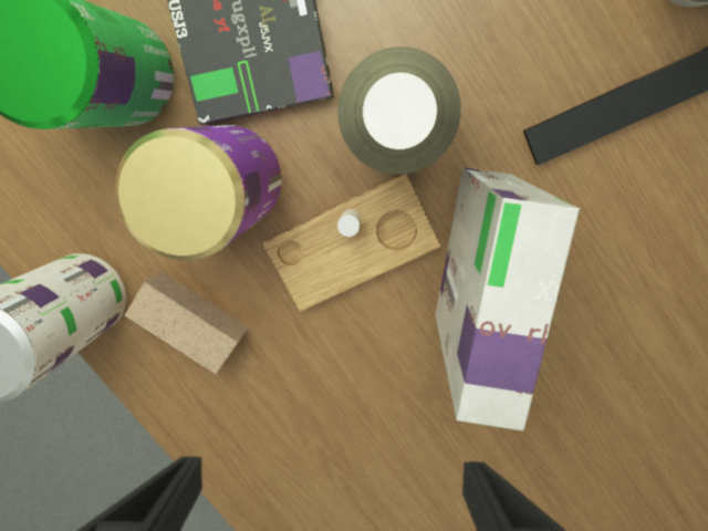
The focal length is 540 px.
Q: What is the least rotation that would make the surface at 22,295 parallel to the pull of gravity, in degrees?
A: 0°.
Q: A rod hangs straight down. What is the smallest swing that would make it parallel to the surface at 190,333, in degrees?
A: 90°.
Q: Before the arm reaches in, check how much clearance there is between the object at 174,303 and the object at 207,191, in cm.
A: 6.0cm.
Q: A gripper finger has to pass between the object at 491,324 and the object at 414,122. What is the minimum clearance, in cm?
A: 3.0cm.
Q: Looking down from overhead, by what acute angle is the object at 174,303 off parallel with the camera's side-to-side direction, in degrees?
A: 35°.
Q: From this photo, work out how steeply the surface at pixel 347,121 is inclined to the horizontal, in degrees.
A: 62°.
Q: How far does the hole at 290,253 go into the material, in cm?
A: 0.7cm.
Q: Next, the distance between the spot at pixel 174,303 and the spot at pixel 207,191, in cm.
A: 13.6cm.
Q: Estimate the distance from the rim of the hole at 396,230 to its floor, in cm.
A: 1.0cm.
